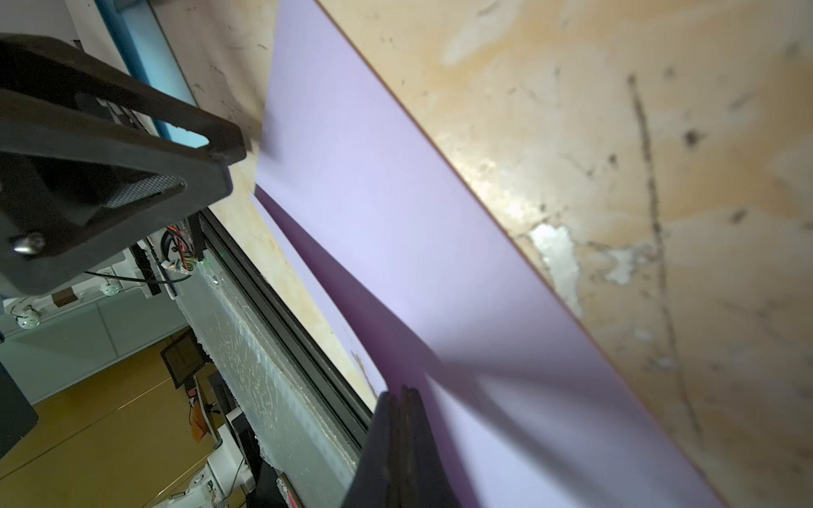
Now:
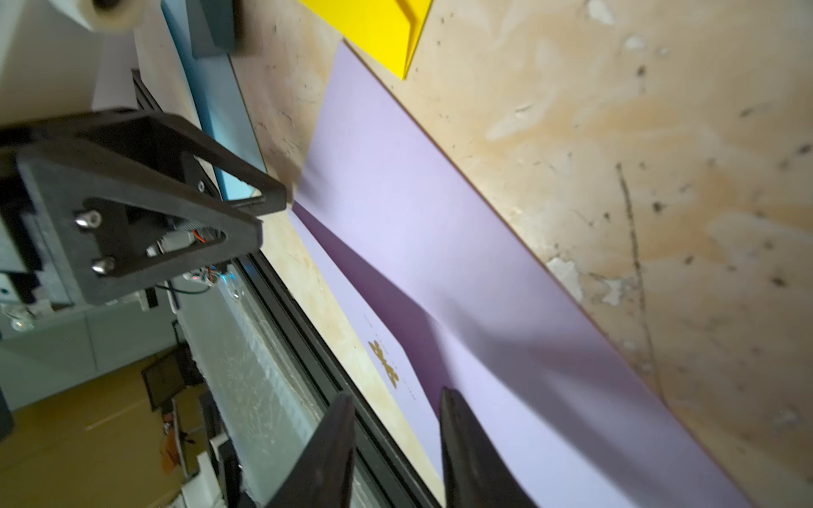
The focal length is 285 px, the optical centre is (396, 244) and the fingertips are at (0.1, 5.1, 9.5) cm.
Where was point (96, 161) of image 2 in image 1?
out of view
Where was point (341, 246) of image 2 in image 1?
[297, 228]
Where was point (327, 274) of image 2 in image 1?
[290, 257]
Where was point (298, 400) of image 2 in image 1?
[288, 384]
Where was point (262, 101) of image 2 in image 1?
[192, 54]
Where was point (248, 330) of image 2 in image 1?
[234, 315]
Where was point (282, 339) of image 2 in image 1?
[265, 324]
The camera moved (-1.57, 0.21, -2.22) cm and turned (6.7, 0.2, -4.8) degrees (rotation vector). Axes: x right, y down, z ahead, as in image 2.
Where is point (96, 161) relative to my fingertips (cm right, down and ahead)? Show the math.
Same point in image 1: out of view, so can't triangulate
Depth ≈ 11.3 cm
Right of the camera ≈ -11.9 cm
Down from the camera ≈ -3.1 cm
Offset = (right, down, depth) - fingertips = (-11.9, -3.1, 11.3) - (0.1, 5.1, 9.5) = (-12.0, -8.2, 1.8) cm
Would closing now pinch that exact spot? no
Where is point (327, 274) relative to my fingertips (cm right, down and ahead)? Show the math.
Same point in image 1: (290, 257)
Lens distortion: small
Without the rotation = (290, 257) rotated by (-6.7, -0.2, 4.8) degrees = (286, 282)
Parallax in x = 286 - 327 = -41 px
Pixels from centre = 286 - 396 = -110 px
Depth = (focal length · move right - pixels from centre · move ahead) / parallax = (285 · (-1.57) - (-110) · (-2.22)) / (-41) = (-447.45 - 244.2) / (-41) = -691.65 / (-41) = 16.9 cm
Right of the camera ≈ -4.1 cm
Down from the camera ≈ 1.6 cm
Offset = (right, down, depth) - fingertips = (-4.1, 1.6, 16.9) - (0.1, 5.1, 9.5) = (-4.2, -3.5, 7.4) cm
Would closing now pinch that exact spot? no
